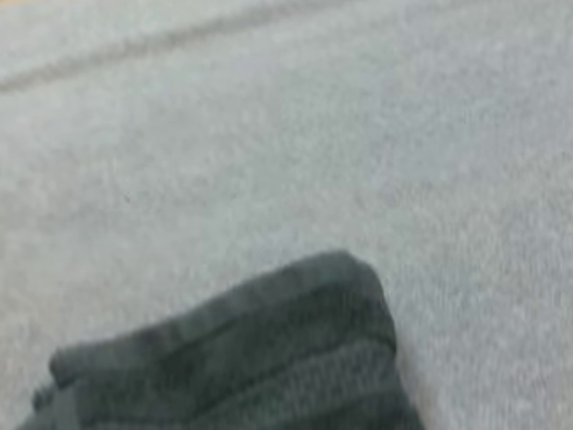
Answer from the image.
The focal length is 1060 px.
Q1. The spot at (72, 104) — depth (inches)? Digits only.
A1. 18.3

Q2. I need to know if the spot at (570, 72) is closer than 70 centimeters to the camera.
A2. Yes.

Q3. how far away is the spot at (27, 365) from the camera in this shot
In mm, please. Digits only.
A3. 369

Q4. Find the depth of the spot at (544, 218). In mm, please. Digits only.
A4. 373

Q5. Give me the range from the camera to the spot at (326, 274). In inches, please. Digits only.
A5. 13.4

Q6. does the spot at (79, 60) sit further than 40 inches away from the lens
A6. No.

